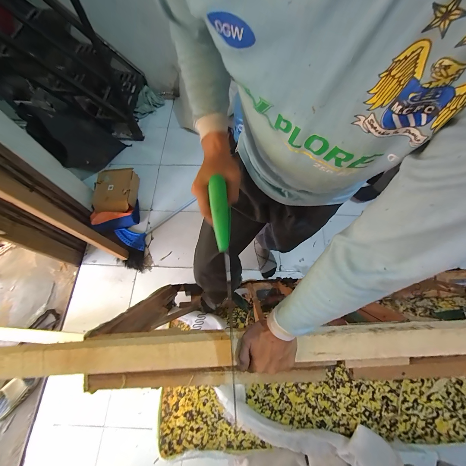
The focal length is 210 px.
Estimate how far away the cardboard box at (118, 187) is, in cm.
141.5
